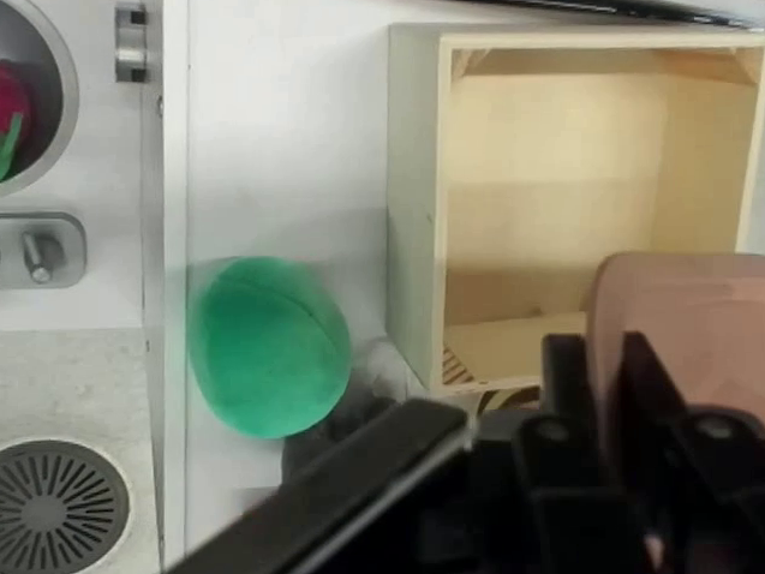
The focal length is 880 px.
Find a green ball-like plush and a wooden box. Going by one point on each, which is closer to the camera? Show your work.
Green ball-like plush: pixel (270, 353), depth: about 31.1 cm
Wooden box: pixel (574, 137), depth: about 38.4 cm
Depths: 31.1 < 38.4
Answer: green ball-like plush
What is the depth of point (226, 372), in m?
0.314
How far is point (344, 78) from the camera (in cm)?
34.3
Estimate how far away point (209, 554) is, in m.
0.098
